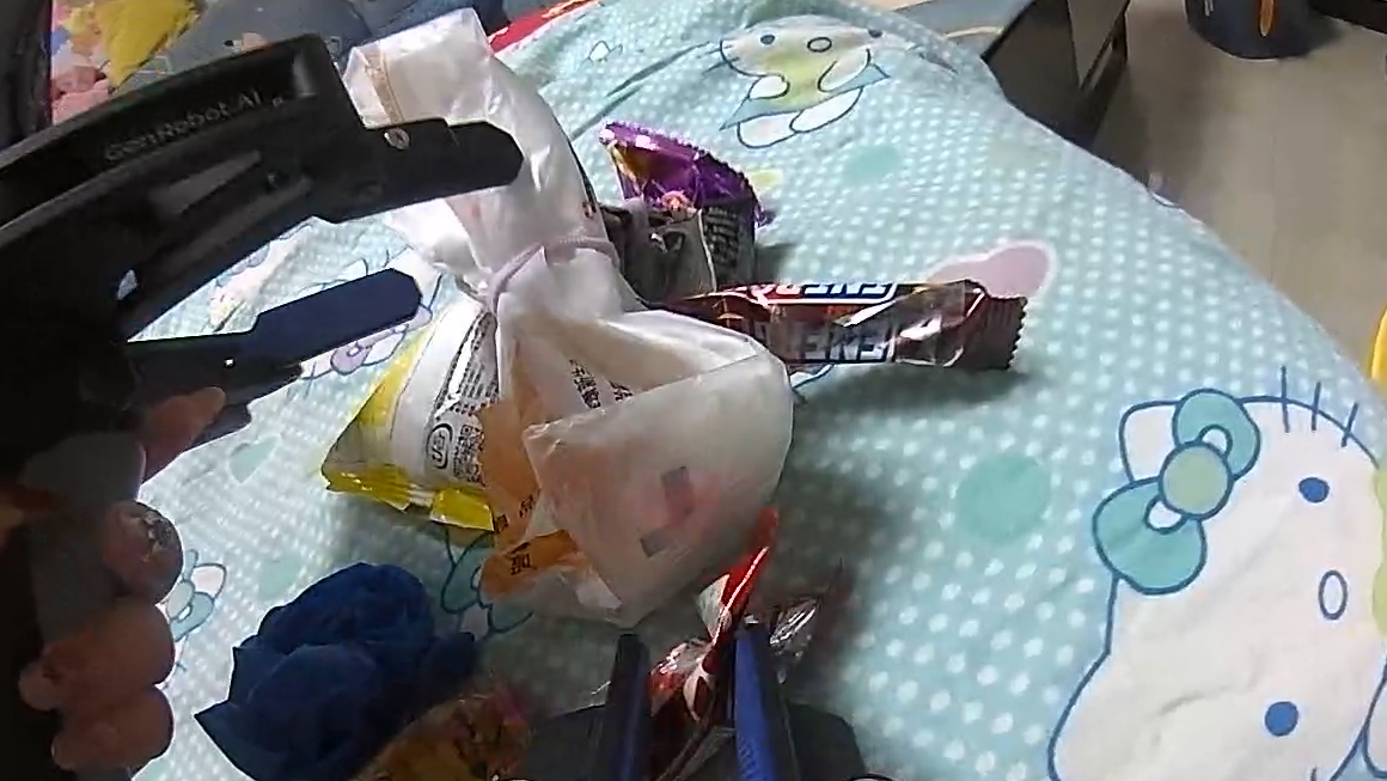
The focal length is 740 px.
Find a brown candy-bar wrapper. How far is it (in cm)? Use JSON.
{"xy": [861, 322], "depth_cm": 14.5}
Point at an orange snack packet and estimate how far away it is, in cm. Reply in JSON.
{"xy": [431, 764], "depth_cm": 14.9}
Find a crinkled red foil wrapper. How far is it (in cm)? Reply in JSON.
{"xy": [700, 669], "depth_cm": 12.0}
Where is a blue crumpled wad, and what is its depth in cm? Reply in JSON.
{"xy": [335, 681], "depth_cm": 14.9}
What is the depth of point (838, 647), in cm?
13.4
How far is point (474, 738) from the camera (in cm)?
15.1
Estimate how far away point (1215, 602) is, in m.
0.108
